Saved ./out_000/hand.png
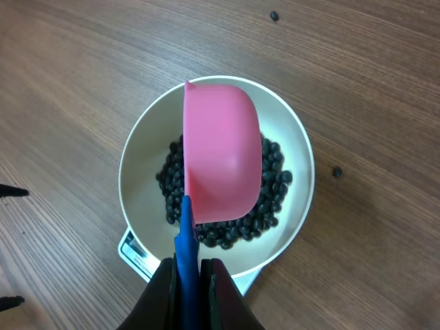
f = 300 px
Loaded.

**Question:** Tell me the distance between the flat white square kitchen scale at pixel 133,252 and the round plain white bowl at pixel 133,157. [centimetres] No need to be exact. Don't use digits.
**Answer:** thirteen centimetres

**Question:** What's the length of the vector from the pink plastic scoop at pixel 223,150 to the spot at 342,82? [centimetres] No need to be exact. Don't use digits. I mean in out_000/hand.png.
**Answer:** twenty-five centimetres

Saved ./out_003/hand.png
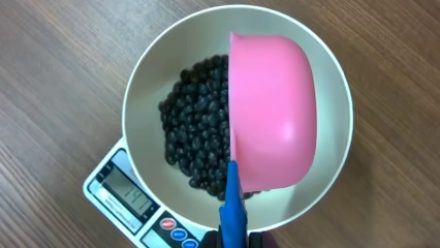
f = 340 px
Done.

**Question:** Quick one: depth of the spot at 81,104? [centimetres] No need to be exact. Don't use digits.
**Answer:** thirty-six centimetres

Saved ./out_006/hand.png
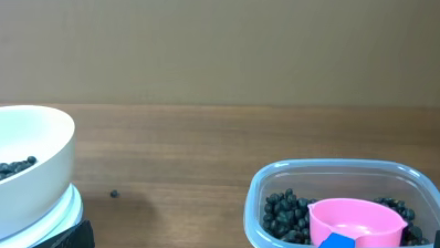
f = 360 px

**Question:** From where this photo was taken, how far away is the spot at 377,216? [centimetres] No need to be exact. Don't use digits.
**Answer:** twenty-nine centimetres

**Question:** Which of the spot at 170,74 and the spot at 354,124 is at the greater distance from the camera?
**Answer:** the spot at 170,74

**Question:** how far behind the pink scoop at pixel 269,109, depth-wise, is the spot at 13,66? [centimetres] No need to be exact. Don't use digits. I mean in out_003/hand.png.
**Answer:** twenty-five centimetres

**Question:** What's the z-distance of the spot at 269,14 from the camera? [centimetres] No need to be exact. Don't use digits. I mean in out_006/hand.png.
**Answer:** fifty-seven centimetres

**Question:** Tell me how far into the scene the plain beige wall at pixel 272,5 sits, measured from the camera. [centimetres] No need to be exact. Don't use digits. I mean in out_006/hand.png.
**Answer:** fifty-six centimetres

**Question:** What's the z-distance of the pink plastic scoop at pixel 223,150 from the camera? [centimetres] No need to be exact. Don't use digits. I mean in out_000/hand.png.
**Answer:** thirteen centimetres

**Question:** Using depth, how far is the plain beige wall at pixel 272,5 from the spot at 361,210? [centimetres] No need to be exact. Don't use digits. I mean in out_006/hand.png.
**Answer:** thirty-seven centimetres

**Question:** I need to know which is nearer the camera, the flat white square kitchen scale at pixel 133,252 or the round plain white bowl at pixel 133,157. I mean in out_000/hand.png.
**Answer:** the round plain white bowl

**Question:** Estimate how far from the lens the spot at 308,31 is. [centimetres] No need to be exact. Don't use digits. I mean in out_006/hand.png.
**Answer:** fifty-seven centimetres

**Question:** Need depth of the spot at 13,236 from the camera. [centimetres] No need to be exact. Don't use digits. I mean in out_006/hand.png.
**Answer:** thirty-two centimetres

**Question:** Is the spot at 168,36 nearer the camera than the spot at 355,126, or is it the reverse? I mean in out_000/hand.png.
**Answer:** the spot at 355,126

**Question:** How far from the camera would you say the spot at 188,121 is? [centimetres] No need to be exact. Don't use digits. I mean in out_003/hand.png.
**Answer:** twenty-nine centimetres

